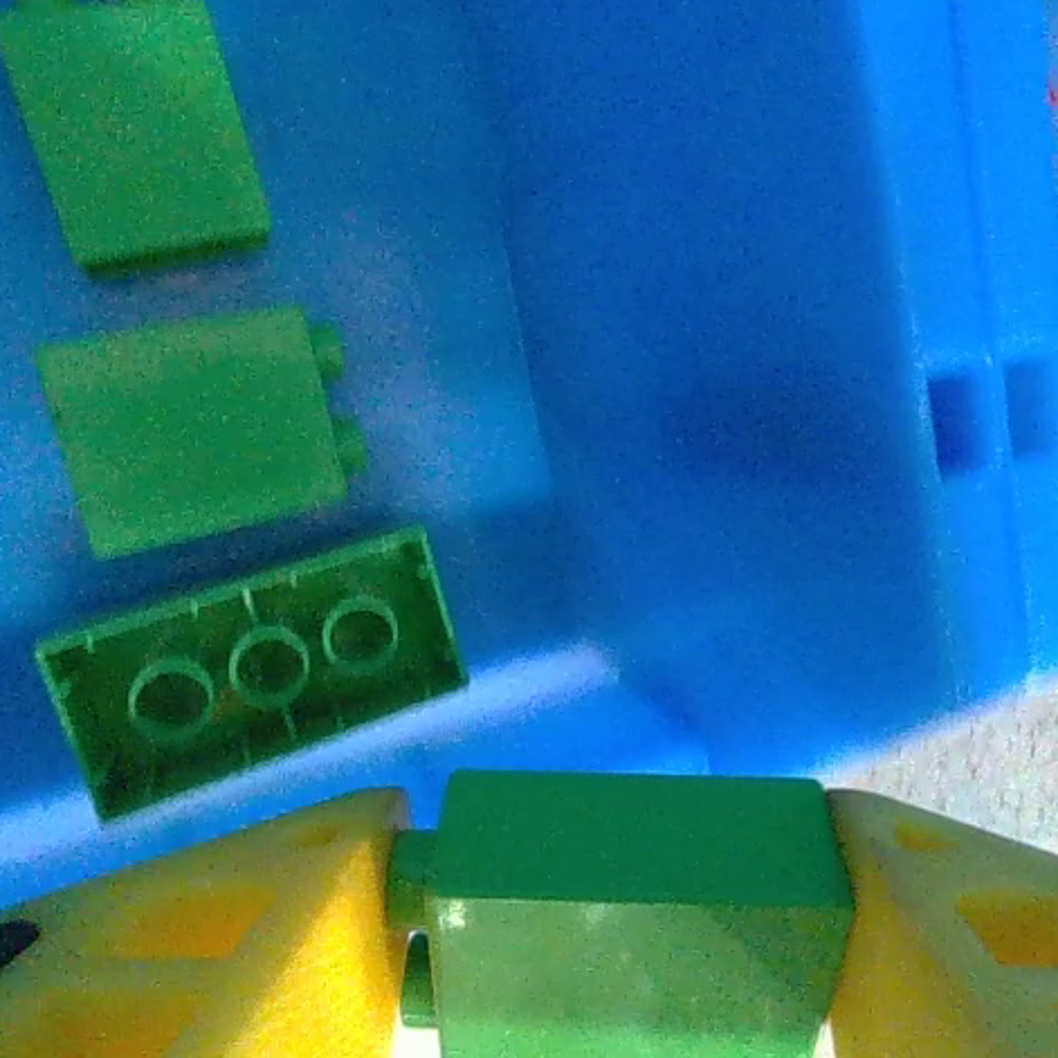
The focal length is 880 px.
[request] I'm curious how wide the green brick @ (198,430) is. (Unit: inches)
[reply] Around 1.5 in across.
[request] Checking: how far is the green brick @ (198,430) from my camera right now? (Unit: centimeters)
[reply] Close to 13.3 cm.
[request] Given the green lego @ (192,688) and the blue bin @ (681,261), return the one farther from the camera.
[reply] My answer is the green lego.
